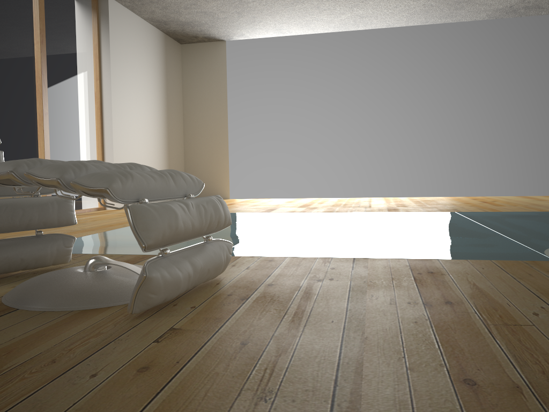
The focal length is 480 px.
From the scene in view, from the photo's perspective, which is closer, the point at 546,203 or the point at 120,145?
the point at 546,203

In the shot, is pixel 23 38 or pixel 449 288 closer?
pixel 449 288

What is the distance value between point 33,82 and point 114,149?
127 centimetres

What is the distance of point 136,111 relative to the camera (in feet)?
19.8

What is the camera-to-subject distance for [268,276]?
5.69 feet

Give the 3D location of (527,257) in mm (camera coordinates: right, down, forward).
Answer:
(1068, 277, 2008)

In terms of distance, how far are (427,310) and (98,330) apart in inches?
33.3

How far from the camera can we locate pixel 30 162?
1.43 m

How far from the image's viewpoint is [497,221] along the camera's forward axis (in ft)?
11.1

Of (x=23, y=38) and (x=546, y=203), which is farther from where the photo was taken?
(x=546, y=203)

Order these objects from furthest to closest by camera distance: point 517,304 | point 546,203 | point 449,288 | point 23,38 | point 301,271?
point 546,203, point 23,38, point 301,271, point 449,288, point 517,304

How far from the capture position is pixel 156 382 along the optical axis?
2.83 ft

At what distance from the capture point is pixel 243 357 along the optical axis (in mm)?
970

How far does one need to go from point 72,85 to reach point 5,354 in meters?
4.53

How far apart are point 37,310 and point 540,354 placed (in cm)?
127

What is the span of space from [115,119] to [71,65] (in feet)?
2.60

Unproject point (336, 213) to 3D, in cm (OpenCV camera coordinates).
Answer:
(58, 20, 440)

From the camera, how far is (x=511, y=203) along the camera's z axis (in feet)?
17.3

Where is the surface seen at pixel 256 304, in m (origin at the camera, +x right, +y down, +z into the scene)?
(-0.05, 0.32, 1.36)

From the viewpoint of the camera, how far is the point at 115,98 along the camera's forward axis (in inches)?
219

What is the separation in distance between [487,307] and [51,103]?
4.53 m

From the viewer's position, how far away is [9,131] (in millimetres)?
4132

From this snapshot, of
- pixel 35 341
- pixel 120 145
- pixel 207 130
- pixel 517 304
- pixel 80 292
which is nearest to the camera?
pixel 35 341
